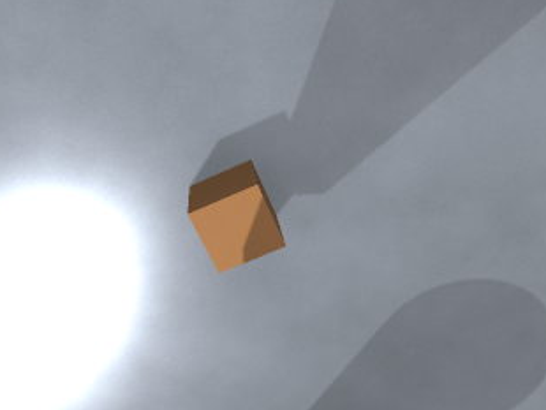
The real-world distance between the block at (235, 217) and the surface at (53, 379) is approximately 0.112 m.
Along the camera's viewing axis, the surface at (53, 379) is 0.206 m out.
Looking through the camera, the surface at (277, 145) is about 0.177 m away.
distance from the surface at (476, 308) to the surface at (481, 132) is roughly 0.071 m
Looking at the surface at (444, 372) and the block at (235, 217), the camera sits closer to the block at (235, 217).
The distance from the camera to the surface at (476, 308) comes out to 0.214 m.
